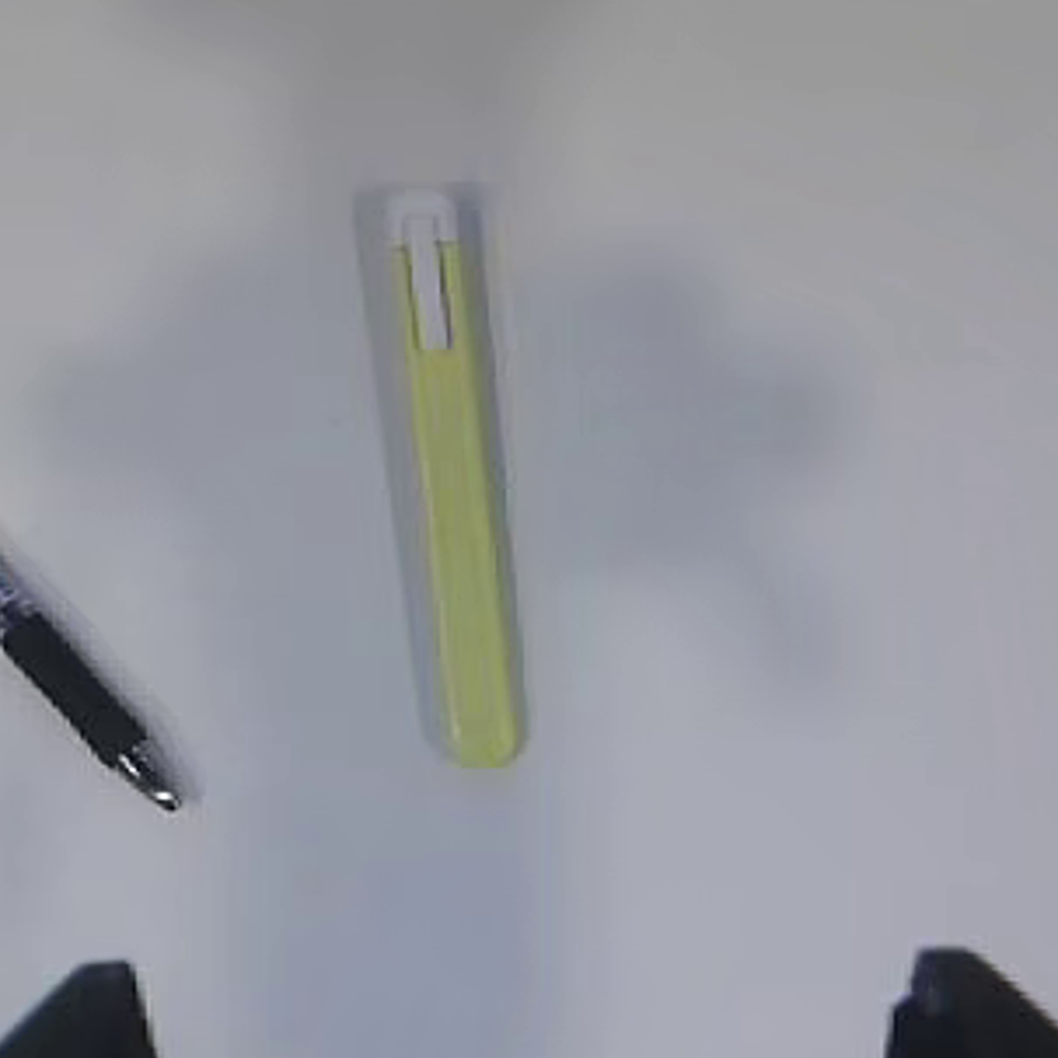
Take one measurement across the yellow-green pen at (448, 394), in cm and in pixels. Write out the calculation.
Real size ≈ 12.8 cm
Edge pixels: (427, 189), (486, 765)
Size in pixels = sqrt((486 - 427)^2 + (765 - 189)^2) = 579 px
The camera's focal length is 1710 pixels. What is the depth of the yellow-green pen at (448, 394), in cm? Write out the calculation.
Distance = focal length * real size / size in pixels = 1710 * 12.8 / 579 = 37.8 cm
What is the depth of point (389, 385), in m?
0.387
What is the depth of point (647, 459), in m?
0.380
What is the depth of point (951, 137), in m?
0.379
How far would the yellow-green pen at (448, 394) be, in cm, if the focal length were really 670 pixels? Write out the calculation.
Distance = focal length * real size / size in pixels = 670 * 12.8 / 579 = 14.8 cm
